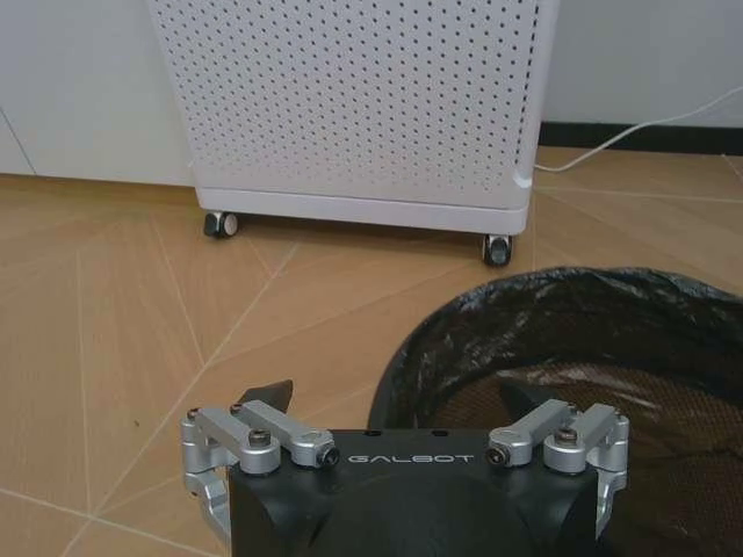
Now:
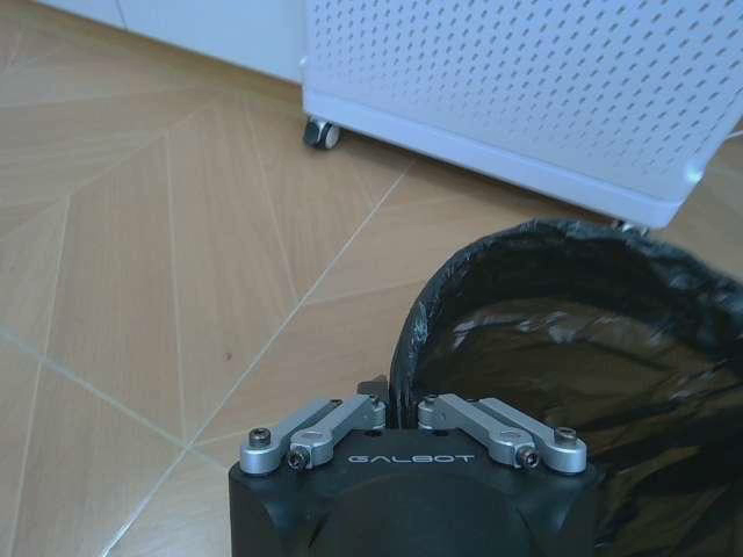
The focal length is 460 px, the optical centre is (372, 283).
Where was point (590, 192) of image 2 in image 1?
[452, 217]
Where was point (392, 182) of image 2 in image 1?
[290, 251]
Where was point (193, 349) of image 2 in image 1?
[99, 426]
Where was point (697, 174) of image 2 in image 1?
[526, 180]
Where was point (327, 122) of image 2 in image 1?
[223, 212]
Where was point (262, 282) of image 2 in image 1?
[170, 354]
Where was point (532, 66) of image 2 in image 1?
[370, 125]
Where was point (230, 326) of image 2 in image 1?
[138, 398]
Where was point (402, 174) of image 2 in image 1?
[298, 243]
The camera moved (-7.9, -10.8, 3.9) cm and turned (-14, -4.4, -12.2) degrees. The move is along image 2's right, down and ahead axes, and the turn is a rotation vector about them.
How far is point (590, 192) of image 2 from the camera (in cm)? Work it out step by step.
Match in image 1: (452, 217)
Lens distortion: small
Corrected for the turn = (452, 217) rotated by (14, 4.4, 12.2) degrees = (521, 119)
Parallax in y = 119 − 192 = -73 px
Pixels from centre = 119 − 283 = -164 px
Depth = (focal length × move down − pixels from centre × move ahead) ÷ parallax = (460 × (-10.8) − (-164) × 3.9) ÷ (-73) = (-4968 − (-639.6)) ÷ (-73) = -4328.4 ÷ (-73) = 59.3 cm
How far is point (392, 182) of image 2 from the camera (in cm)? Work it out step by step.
Match in image 1: (290, 251)
Lens distortion: small
Corrected for the turn = (290, 251) rotated by (14, 4.4, 12.2) degrees = (344, 122)
Parallax in y = 122 − 182 = -60 px
Pixels from centre = 122 − 283 = -161 px
Depth = (focal length × move down − pixels from centre × move ahead) ÷ parallax = (460 × (-10.8) − (-161) × 3.9) ÷ (-60) = (-4968 − (-627.9)) ÷ (-60) = -4340.1 ÷ (-60) = 72.3 cm
